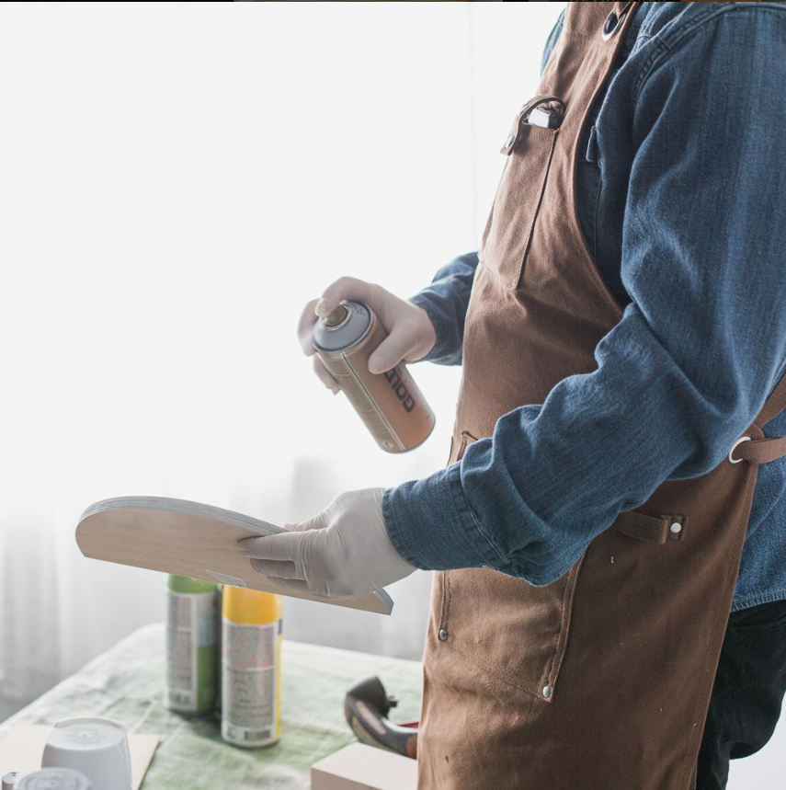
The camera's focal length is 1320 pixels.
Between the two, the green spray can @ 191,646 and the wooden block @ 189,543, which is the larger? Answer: wooden block
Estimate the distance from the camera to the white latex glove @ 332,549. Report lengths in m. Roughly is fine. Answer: 1.2
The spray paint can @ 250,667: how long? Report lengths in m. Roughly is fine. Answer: 0.2
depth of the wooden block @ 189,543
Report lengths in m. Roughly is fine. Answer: 1.3
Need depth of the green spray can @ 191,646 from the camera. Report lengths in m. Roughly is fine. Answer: 1.8
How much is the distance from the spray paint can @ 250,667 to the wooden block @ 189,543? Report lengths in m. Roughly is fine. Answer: 0.5
